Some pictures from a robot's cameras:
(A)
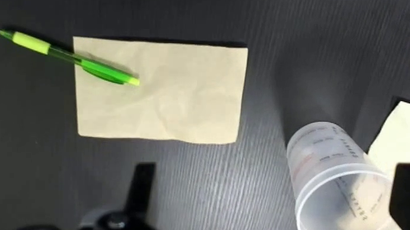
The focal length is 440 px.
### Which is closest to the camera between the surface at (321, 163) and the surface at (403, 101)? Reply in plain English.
Going with the surface at (321, 163).

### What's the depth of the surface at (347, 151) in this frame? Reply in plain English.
Around 38.7 cm.

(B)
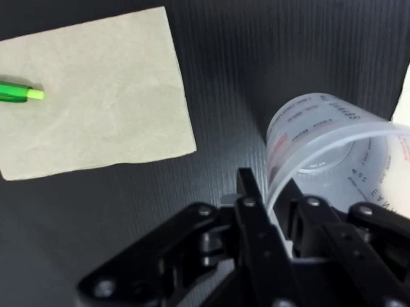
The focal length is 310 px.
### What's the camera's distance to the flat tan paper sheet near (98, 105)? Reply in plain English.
About 23.3 cm from the camera.

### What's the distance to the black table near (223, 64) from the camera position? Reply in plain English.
Estimated at 21.6 cm.

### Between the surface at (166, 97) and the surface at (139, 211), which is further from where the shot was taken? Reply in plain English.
The farther one is the surface at (139, 211).

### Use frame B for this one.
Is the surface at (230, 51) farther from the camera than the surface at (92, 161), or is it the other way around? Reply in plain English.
The surface at (92, 161), it's more distant.

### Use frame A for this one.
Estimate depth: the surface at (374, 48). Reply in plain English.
It's roughly 42.1 cm from the lens.

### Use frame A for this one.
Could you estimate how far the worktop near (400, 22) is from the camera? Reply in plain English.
Close to 41.0 cm.

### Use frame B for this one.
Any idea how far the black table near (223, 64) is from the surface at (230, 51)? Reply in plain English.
About 1.0 cm, straight-line.

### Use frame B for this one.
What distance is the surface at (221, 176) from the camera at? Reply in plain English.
That's 25.2 cm.

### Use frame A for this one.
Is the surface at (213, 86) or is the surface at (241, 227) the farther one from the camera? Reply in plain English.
The surface at (241, 227), it's more distant.

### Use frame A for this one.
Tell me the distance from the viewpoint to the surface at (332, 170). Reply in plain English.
Close to 35.7 cm.

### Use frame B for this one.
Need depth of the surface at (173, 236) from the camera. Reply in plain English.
Around 10.4 cm.

